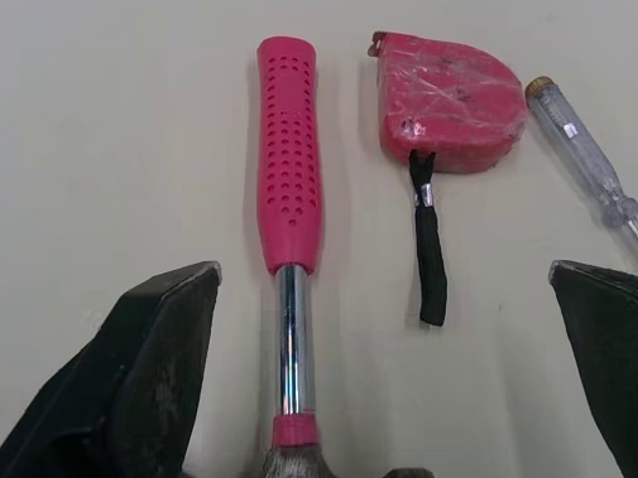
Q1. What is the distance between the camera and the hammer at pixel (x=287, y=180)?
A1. 16.9 centimeters

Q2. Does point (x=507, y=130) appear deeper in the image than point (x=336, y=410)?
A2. yes

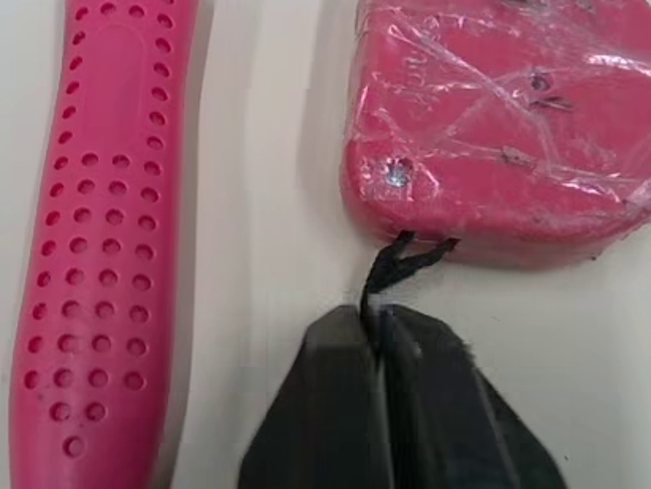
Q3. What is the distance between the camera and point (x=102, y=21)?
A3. 10.9 centimeters

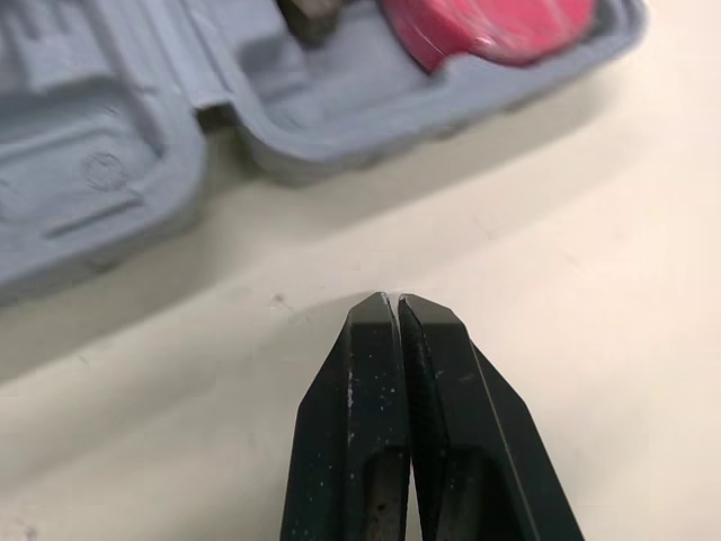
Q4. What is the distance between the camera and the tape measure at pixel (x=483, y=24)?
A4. 10.5 centimeters

